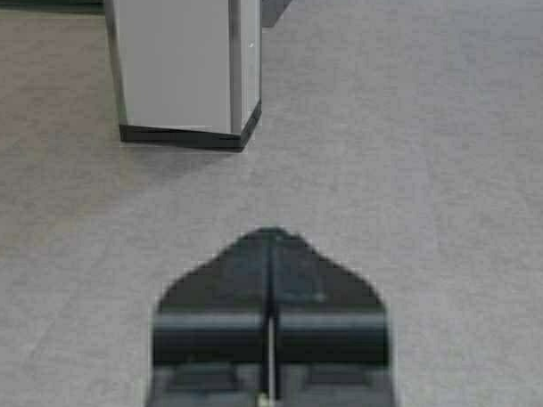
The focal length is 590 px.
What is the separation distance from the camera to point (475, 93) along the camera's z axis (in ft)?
10.30

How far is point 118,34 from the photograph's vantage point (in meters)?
2.29

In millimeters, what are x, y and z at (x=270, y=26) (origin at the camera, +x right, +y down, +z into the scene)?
(-6, -1245, 4183)

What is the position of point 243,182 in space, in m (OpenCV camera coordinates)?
(-0.103, -0.080, 2.212)

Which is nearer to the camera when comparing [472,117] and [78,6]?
[472,117]

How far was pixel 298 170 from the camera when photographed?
229.9 cm

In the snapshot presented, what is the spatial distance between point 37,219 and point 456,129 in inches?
71.75

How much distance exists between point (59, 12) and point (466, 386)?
4.16m

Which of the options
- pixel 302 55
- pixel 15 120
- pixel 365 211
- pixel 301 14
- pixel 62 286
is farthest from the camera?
pixel 301 14

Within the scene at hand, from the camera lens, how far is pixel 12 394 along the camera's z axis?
4.345 ft

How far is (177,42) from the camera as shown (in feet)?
7.38

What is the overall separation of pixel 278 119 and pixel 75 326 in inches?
59.17

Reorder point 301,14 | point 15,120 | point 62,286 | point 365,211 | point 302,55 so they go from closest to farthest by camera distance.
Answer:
point 62,286
point 365,211
point 15,120
point 302,55
point 301,14

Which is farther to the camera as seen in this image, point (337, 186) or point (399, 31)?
point (399, 31)

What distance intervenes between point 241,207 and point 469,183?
88.2 cm

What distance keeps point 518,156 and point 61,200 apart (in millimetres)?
1824

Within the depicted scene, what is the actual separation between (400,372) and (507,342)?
0.31 m

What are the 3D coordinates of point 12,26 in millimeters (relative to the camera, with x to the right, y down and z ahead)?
(-1779, -1218, 4110)

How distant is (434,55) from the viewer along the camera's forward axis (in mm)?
3719

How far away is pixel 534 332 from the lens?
1.53m

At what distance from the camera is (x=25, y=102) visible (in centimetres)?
287.9

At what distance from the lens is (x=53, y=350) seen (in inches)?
56.87

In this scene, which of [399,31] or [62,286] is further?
[399,31]
